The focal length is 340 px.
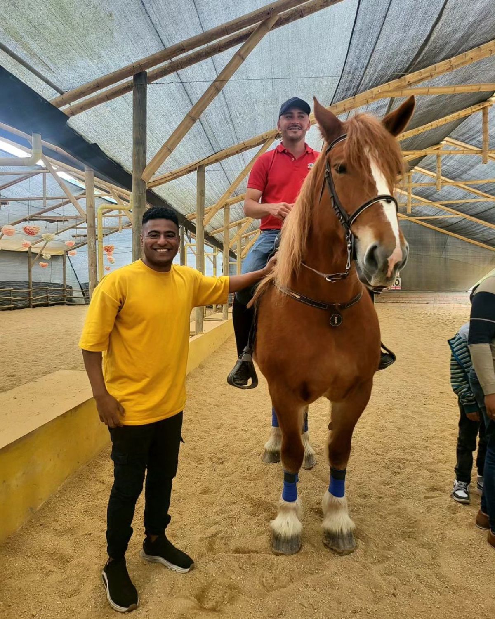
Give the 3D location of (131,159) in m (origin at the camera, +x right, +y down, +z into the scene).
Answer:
(-1.47, -1.91, 4.28)

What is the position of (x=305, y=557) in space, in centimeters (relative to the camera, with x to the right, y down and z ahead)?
(29, 125, 169)

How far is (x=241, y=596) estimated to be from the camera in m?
1.44

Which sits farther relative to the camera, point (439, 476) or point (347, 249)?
point (439, 476)

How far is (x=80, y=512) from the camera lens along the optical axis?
1.94 meters

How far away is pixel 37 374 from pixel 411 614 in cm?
433

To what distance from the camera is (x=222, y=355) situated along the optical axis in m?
6.26

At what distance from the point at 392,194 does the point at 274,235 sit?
1.03m

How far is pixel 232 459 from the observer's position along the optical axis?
263 cm

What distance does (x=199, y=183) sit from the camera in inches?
202

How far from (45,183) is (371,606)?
10.9 meters

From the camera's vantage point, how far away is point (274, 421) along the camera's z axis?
271 centimetres

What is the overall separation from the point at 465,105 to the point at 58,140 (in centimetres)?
852

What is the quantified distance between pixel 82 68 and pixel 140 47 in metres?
0.49

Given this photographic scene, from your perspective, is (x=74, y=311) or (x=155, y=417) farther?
(x=74, y=311)

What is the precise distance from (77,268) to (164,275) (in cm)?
1966

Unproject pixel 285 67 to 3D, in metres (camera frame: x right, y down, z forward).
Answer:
(0.41, -2.60, 3.62)

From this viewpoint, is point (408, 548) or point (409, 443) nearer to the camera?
point (408, 548)

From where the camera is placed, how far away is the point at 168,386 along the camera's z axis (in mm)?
1428

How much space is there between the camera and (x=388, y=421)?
130 inches

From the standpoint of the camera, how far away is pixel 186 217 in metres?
7.79

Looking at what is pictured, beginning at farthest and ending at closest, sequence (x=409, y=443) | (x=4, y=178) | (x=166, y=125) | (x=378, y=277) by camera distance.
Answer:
(x=4, y=178)
(x=166, y=125)
(x=409, y=443)
(x=378, y=277)

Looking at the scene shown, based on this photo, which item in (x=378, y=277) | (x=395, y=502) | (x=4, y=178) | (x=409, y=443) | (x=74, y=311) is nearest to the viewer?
(x=378, y=277)
